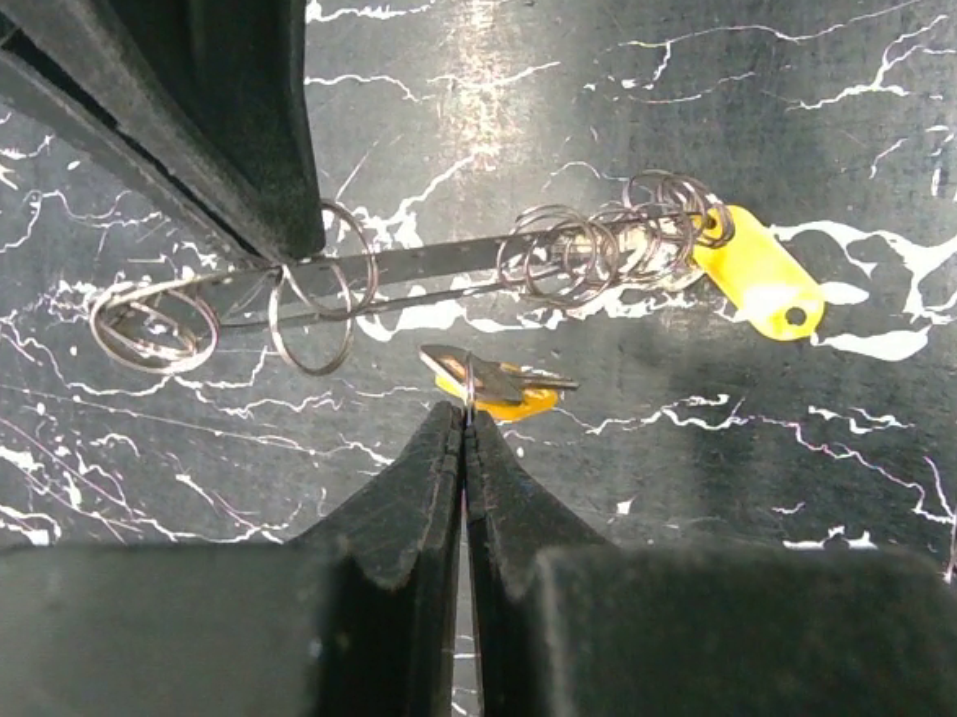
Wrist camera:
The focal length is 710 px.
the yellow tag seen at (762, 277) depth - 218 mm
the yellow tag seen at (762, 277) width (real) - 22 mm
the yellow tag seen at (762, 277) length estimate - 37 mm
